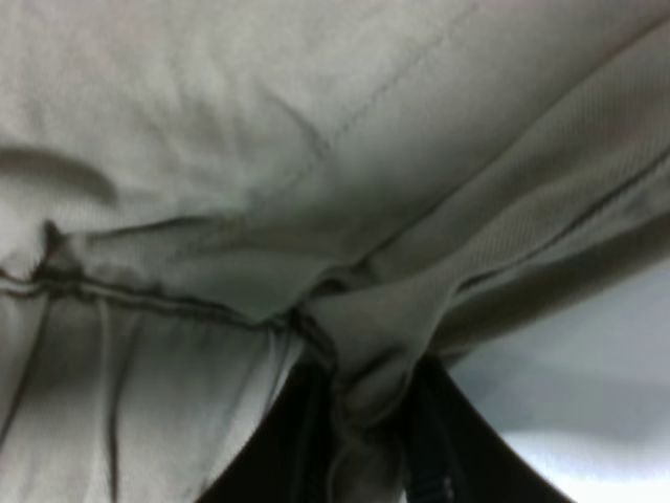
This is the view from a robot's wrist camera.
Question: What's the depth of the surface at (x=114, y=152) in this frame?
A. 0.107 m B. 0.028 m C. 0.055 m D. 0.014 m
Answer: A

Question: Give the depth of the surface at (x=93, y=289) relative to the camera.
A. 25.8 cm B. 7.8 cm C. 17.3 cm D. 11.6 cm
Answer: D

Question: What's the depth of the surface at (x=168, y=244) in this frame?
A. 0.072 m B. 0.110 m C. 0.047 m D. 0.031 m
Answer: B

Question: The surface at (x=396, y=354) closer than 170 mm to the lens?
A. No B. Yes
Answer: B

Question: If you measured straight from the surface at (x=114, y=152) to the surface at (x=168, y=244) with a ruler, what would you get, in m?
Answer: 0.018 m.

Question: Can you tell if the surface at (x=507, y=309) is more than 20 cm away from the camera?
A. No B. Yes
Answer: A

